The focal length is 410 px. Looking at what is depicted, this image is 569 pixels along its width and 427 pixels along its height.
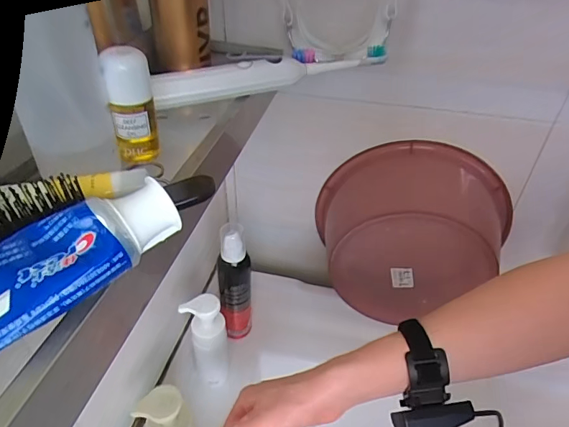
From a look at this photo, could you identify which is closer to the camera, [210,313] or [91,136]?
[91,136]

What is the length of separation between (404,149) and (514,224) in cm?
21.7

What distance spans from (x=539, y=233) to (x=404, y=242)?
0.236 meters

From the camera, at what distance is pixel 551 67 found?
55.8cm

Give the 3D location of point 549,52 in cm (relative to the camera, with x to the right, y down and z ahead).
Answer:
(34.7, -21.1, 53.1)

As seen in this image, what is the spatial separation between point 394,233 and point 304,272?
30.0 cm

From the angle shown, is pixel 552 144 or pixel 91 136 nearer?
pixel 91 136

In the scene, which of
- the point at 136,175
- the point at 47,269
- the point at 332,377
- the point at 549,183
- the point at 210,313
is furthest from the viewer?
the point at 549,183

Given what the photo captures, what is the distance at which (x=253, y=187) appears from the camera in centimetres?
69.5

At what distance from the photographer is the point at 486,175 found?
23.93 inches

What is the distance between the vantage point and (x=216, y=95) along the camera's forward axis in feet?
1.148

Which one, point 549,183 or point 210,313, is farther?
point 549,183

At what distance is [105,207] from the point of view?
0.183m

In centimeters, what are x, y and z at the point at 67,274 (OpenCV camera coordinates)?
(-9.0, 2.5, 16.8)

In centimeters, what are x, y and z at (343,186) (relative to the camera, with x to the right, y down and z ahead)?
(9.8, -4.5, 67.0)

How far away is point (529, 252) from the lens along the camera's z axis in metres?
0.647

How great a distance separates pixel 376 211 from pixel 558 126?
28.1 centimetres

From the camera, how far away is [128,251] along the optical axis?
0.181 metres

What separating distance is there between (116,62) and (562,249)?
2.221ft

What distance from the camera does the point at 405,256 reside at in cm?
58.8

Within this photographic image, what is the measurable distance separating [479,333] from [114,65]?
0.355 meters

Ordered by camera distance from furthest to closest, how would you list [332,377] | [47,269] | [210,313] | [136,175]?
1. [210,313]
2. [332,377]
3. [136,175]
4. [47,269]

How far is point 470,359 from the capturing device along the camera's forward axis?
36.5cm
